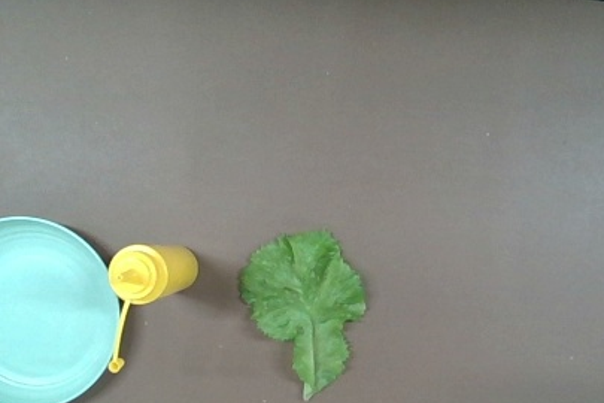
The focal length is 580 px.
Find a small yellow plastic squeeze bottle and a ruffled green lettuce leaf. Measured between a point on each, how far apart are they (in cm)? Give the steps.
Small yellow plastic squeeze bottle: pixel (152, 275), depth ≈ 44.5 cm
Ruffled green lettuce leaf: pixel (302, 302), depth ≈ 58.4 cm
Gap in the image plane ≈ 11.8 cm
Depth gap = 58.4 - 44.5 = 13.9 cm
Distance = √(gap in the image plane² + depth gap²) = √(11.8² + 13.9²) = 18.2 cm
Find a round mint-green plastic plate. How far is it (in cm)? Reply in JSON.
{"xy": [23, 312], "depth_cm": 60.1}
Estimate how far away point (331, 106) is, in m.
0.578
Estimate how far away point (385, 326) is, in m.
0.594
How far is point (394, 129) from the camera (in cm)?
57.7
